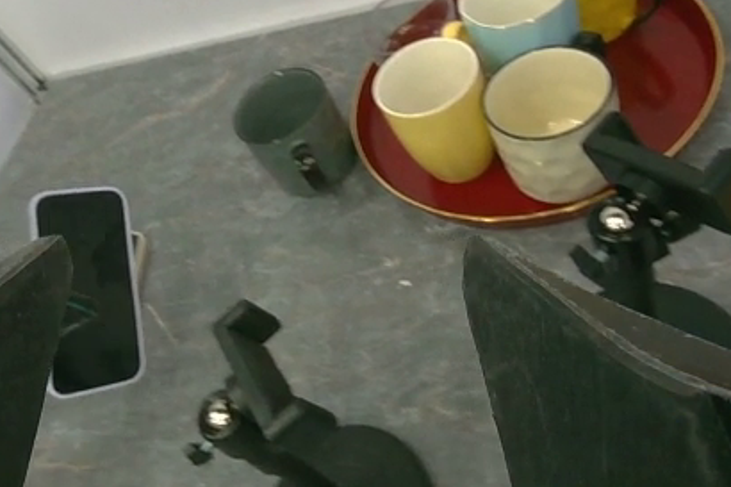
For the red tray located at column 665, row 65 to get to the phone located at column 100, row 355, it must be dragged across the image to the left.
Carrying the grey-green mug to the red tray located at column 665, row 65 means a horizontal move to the right in the frame.
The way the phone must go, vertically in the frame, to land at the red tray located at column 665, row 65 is up.
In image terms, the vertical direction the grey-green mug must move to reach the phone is down.
